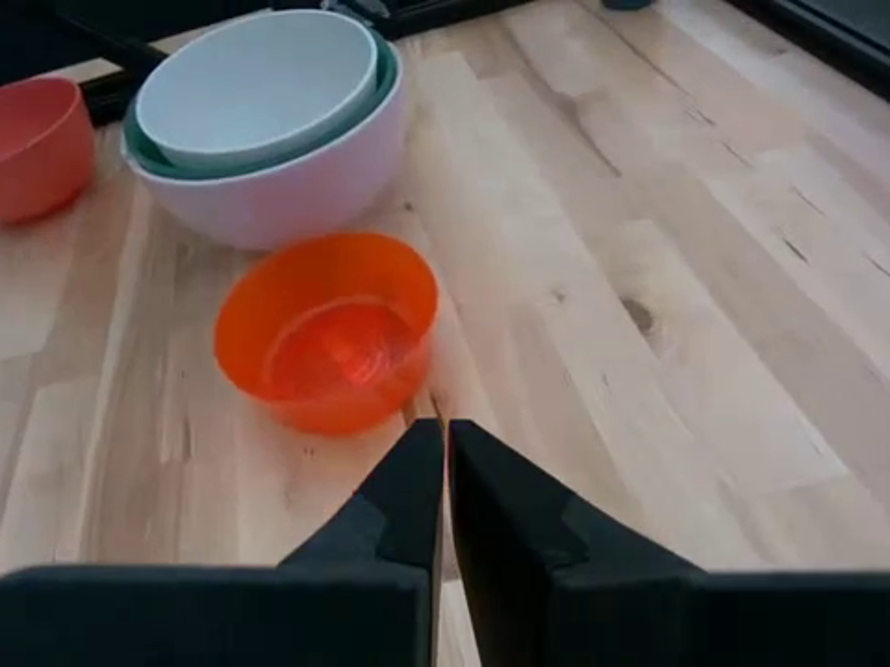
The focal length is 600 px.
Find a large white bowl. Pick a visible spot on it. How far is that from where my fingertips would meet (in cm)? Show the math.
Where the fingertips would meet: at (443, 440), depth ≈ 10.9 cm
Large white bowl: at (260, 84), depth ≈ 41.3 cm
Forward = object depth - fingertip depth = 41.3 - 10.9 = 30.4 cm
Right of the fingertips ≈ -9.6 cm
Down from the fingertips ≈ -19.4 cm
Distance = √(forward² + right² + down²) = √(30.4² + (-9.6)² + (-19.4)²) = 37.3 cm
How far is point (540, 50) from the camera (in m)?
0.531
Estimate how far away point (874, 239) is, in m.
0.323
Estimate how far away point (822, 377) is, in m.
0.278
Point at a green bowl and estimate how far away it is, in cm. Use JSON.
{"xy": [145, 151], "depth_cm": 36.1}
